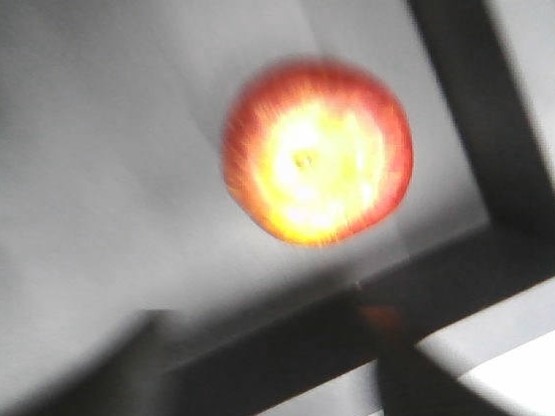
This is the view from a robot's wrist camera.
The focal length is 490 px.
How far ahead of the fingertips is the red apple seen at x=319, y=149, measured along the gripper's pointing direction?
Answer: 6.1 centimeters.
